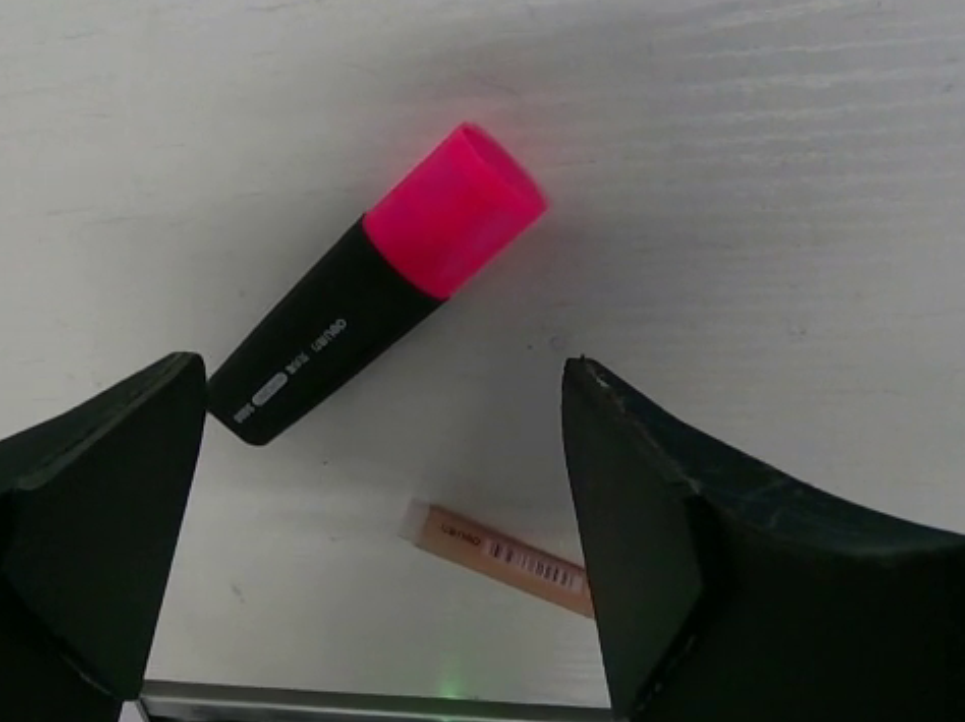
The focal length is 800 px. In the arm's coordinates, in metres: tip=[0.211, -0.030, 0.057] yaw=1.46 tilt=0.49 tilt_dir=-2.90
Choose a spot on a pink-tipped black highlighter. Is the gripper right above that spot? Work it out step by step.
Pink-tipped black highlighter: at (467, 200)
Where the gripper would land: (412, 298)
Offset right in the picture ~ 0.012 m
Offset up in the picture ~ 0.024 m
Picture right, in the arm's axes = (cos(yaw), sin(yaw)) = (cos(1.46), sin(1.46)) = (0.111, 0.994)
Picture up, in the arm's axes = (-sin(yaw), cos(yaw)) = (-0.994, 0.111)
Move = offset right * picture right + offset up * picture up = 0.012 * (0.111, 0.994) + 0.024 * (-0.994, 0.111) = (-0.023, 0.015) m
New position = tip + move = (0.211, -0.030) + (-0.023, 0.015) = (0.188, -0.015) m
Distance to move = sqrt((-0.023)**2 + 0.015**2) = 0.027 m
Lined up (within 0.02 m)? 0.027 >= 0.02, so no
